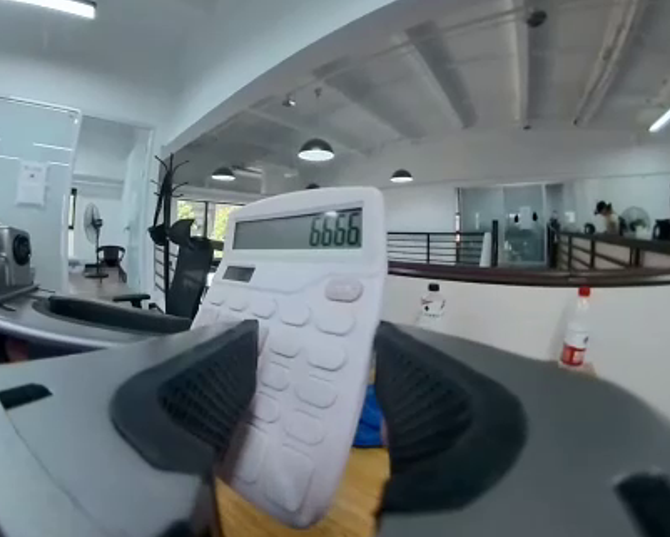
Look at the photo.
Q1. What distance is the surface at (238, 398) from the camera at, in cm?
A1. 10.9

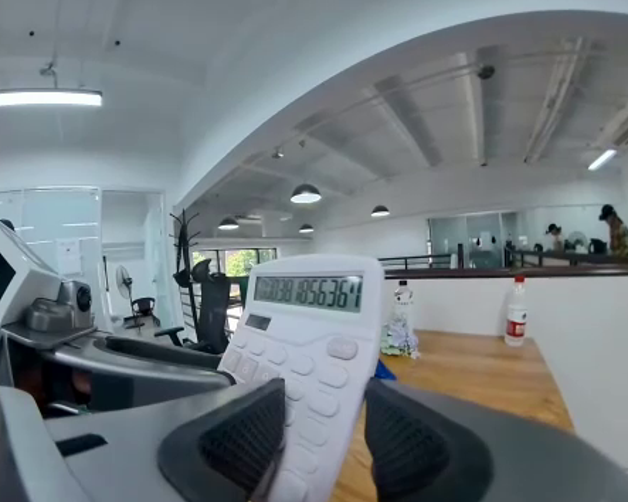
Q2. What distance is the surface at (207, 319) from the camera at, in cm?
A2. 143.1

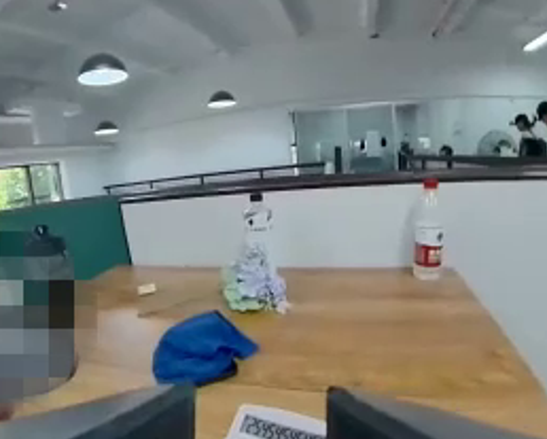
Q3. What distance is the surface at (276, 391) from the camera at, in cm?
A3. 38.1

